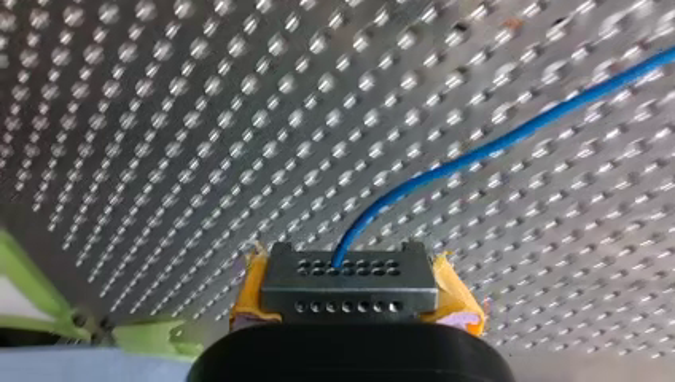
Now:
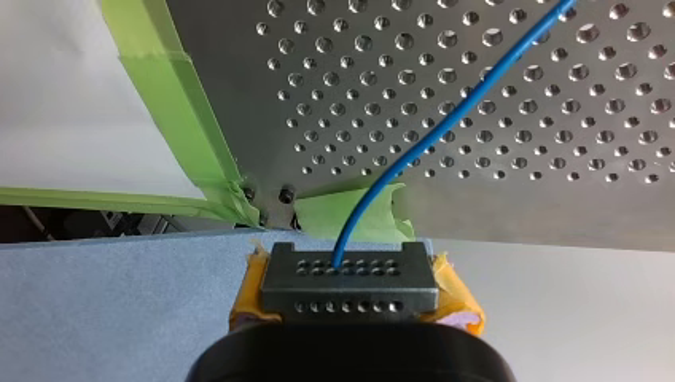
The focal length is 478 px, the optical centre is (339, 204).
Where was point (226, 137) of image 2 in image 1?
[51, 285]
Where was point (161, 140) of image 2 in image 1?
[8, 283]
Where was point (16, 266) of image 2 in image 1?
out of view
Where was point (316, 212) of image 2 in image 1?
[127, 339]
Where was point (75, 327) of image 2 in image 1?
out of view
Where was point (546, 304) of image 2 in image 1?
out of view
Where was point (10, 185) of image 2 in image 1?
out of view
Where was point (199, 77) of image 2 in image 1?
[21, 249]
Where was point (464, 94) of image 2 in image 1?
[195, 270]
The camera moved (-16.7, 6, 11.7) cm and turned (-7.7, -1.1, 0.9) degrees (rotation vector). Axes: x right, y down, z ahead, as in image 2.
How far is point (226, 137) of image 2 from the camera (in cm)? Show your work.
Match in image 1: (51, 285)
Lens distortion: small
Without the rotation = (51, 285) rotated by (7.7, 1.1, -0.9) degrees = (68, 224)
Shift in x = 68 − 226 = -158 px
Pixels from centre = 68 − 339 = -271 px
Depth = (focal length × move right − pixels from centre × move ahead) / shift = (478 × (-16.7) − (-271) × 11.7) / (-158) = (-7982.6 − (-3170.7)) / (-158) = -4811.9 / (-158) = 30.5 cm
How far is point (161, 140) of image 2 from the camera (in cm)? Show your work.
Match in image 1: (8, 283)
Lens distortion: small
Without the rotation = (8, 283) rotated by (7.7, 1.1, -0.9) degrees = (26, 222)
Shift in x = 26 − 161 = -135 px
Pixels from centre = 26 − 339 = -313 px
Depth = (focal length × move right − pixels from centre × move ahead) / shift = (478 × (-16.7) − (-313) × 11.7) / (-135) = (-7982.6 − (-3662.1)) / (-135) = -4320.5 / (-135) = 32.0 cm
